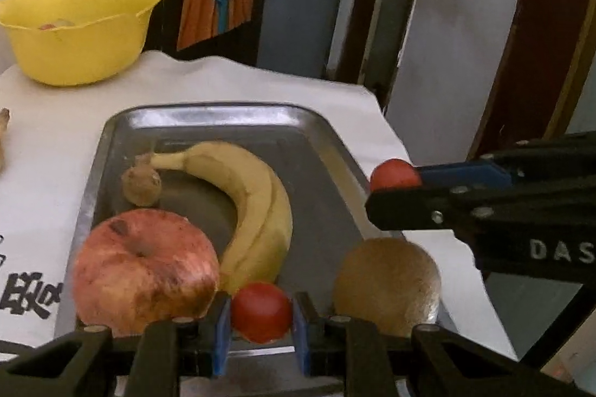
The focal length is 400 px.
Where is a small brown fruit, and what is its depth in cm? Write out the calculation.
Position in the image: (141, 186)
Endpoints: (121, 181), (161, 179)
Size in pixels = √((161 - 121)² + (181 - 179)²) = 40 px
Actual size ≈ 2.7 cm
Distance from the camera = focal length × actual size / size in pixels = 400 × 2.7 / 40 = 27.0 cm
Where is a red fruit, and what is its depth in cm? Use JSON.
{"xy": [260, 312], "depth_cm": 14.5}
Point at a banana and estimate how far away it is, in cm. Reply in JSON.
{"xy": [251, 204], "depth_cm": 24.0}
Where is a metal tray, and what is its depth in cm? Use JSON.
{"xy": [203, 115], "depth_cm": 37.4}
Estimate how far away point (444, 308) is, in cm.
20.8
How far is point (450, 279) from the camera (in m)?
0.249
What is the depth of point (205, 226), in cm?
26.0
